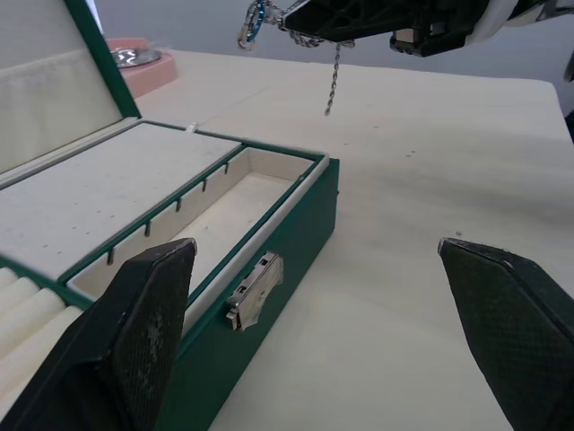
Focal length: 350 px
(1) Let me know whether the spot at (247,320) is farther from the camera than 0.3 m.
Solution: No
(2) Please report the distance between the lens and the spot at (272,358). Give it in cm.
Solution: 17.3 cm
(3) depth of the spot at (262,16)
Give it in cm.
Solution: 17.0 cm
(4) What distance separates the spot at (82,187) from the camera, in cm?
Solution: 20.2 cm
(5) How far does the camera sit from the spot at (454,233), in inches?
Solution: 9.6 in
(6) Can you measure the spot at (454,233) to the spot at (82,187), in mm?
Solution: 239 mm
